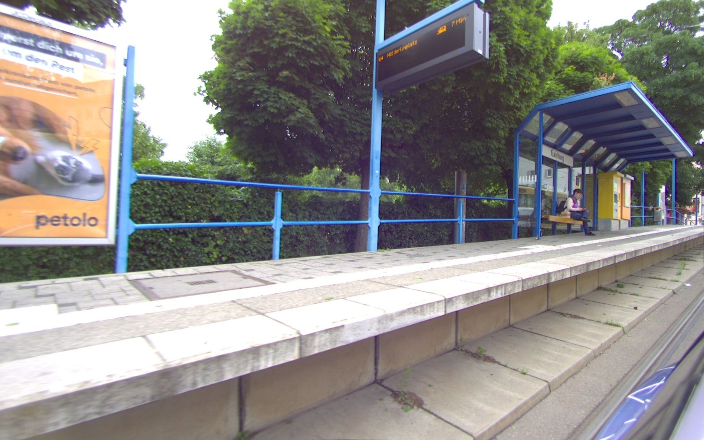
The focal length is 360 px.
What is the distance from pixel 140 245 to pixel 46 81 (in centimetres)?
347

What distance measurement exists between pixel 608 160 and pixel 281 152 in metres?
12.3

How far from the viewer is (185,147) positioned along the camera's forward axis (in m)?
12.3

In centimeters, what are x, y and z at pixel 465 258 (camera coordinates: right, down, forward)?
(144, 50, 445)

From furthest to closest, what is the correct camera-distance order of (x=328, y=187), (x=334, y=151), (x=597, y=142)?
(x=597, y=142), (x=334, y=151), (x=328, y=187)

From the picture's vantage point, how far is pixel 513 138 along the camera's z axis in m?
9.60

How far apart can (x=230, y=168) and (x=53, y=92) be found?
9.29 meters

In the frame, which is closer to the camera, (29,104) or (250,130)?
(29,104)

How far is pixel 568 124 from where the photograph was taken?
32.6 feet

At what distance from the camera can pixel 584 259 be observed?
4.36m

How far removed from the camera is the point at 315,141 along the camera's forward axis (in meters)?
7.31

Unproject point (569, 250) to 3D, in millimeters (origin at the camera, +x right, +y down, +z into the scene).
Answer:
(3286, 491, 5368)

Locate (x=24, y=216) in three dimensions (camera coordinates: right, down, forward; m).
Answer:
(-2.65, 0.01, 2.99)

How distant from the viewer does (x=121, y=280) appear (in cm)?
614

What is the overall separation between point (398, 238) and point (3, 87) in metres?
8.59

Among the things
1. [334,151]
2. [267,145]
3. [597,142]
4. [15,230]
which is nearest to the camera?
[15,230]

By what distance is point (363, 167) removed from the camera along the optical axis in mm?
8882

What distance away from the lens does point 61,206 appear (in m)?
3.14

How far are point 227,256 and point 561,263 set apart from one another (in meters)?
5.64

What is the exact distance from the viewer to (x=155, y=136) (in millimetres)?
27992

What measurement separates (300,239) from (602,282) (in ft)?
19.9

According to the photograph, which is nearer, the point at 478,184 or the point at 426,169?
the point at 426,169

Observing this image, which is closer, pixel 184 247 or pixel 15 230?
pixel 15 230
